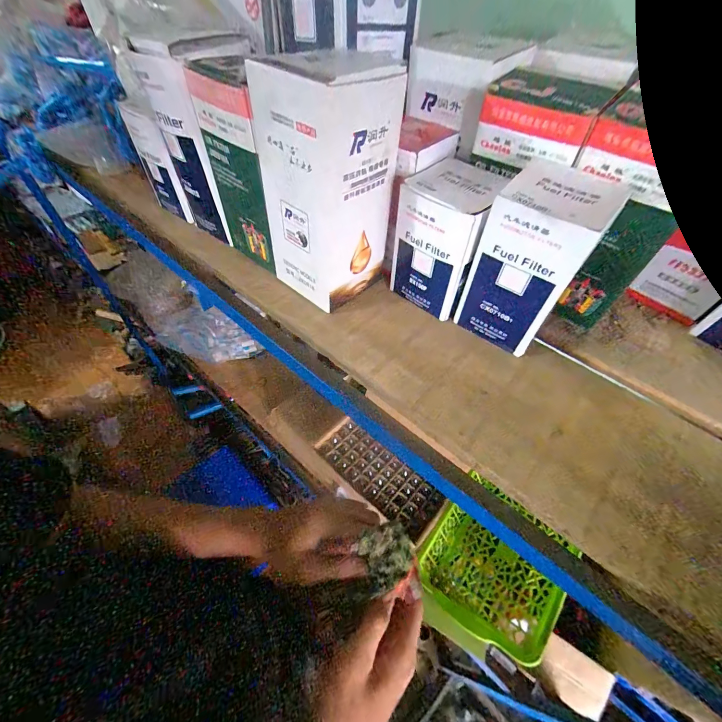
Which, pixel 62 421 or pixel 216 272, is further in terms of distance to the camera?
pixel 62 421

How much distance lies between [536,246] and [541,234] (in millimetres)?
11

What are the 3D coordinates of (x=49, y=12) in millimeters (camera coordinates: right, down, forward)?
(-711, -795, 765)

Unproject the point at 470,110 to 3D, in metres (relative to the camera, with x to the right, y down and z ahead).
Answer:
(0.110, -0.252, 0.337)

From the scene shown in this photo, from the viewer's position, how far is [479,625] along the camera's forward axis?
22.55 inches

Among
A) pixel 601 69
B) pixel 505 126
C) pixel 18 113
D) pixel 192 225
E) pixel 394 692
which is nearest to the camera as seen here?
pixel 394 692

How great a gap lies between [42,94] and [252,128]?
2.174 feet

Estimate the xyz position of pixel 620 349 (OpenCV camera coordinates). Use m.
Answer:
(0.299, -0.014, 0.387)

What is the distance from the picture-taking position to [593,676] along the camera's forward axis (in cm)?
50.8

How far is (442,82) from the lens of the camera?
34.4 cm

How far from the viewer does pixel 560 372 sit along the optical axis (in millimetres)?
359

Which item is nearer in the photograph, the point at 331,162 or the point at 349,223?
the point at 331,162

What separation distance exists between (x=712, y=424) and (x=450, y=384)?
26.1cm

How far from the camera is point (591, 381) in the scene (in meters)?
0.352

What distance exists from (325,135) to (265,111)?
2.65 inches

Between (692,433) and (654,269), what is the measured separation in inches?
7.86

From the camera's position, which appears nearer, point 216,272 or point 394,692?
point 394,692

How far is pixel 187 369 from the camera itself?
101.2 cm

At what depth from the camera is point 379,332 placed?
1.245ft

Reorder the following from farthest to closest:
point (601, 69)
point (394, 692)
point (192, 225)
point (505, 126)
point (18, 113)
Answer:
point (18, 113)
point (192, 225)
point (601, 69)
point (505, 126)
point (394, 692)

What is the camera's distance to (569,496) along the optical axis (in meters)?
0.276

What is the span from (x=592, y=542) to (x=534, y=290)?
21.2 cm

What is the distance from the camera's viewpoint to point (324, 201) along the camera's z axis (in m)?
0.305
